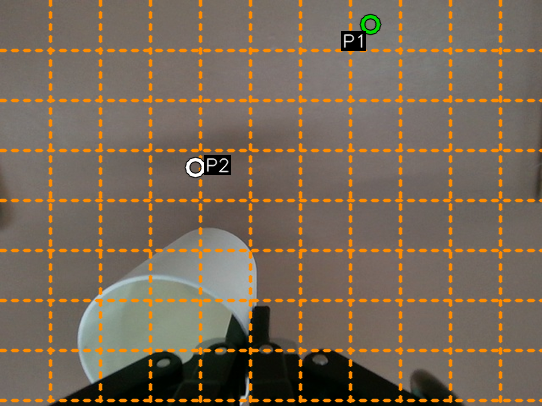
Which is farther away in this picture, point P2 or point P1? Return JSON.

{"answer": "point P2"}

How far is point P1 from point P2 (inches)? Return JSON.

{"answer_in": 8.3}

